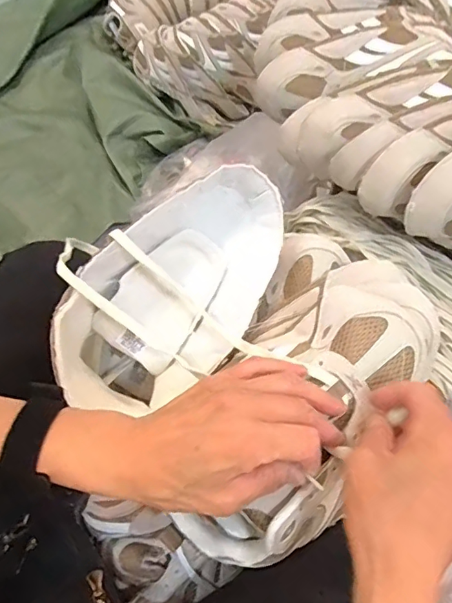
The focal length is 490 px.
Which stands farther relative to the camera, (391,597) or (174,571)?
(174,571)

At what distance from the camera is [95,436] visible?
0.927 ft

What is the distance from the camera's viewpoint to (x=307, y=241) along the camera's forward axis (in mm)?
473

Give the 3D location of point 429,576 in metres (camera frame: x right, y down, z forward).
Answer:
(0.099, 0.134, 0.236)

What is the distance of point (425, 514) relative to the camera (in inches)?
9.76

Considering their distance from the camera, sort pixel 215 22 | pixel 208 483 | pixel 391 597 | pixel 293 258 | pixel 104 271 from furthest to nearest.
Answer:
pixel 215 22
pixel 293 258
pixel 104 271
pixel 208 483
pixel 391 597

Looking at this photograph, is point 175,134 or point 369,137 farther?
point 175,134

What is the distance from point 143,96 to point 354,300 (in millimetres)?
809

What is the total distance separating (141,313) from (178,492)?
0.20 m

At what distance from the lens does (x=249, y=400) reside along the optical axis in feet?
0.96

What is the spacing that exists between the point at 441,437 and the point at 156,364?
25.8cm

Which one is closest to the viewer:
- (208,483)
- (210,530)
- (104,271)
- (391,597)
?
(391,597)

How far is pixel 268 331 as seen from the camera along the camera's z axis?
426 mm

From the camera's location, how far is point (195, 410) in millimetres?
288

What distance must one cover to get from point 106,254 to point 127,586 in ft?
0.97

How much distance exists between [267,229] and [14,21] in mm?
936

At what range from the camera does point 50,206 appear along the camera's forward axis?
995mm

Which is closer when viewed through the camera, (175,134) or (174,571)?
(174,571)

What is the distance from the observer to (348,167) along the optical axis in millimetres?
502

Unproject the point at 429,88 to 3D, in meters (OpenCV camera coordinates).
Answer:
(0.213, -0.222, 0.522)

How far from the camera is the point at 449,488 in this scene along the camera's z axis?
256mm

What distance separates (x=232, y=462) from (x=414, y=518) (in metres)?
0.10

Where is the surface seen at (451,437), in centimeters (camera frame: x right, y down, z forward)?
(12.4, 7.5, 26.7)
